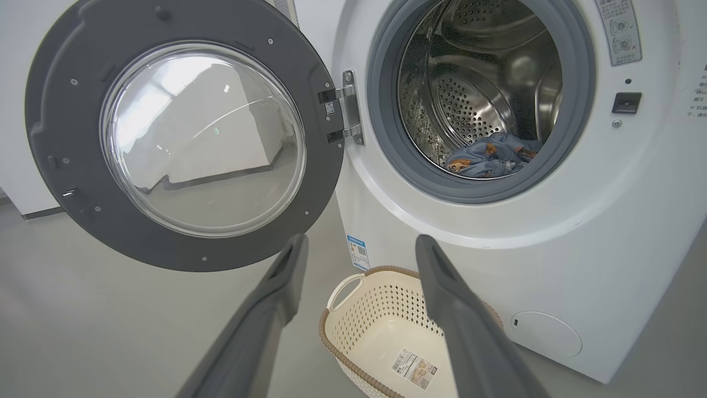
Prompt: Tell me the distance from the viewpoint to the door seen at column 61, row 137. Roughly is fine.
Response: 33 cm

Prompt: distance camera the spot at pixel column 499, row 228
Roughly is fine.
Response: 43 cm

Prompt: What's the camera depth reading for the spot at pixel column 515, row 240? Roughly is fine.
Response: 42 cm

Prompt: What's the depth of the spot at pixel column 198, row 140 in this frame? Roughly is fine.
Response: 37 cm

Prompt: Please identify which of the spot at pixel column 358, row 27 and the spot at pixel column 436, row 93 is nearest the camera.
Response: The spot at pixel column 358, row 27

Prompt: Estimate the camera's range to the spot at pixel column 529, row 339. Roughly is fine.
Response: 47 cm

